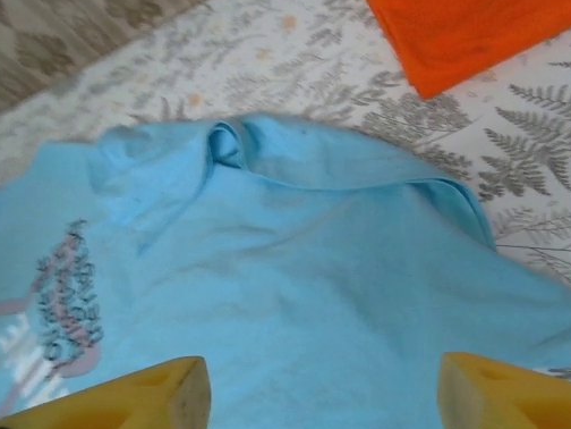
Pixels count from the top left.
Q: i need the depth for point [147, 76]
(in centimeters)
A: ~48.8 cm
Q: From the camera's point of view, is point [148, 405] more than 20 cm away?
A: no
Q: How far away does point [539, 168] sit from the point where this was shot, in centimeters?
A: ~25.5 cm
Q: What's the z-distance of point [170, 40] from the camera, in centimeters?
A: ~50.1 cm
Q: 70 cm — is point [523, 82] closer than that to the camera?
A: yes
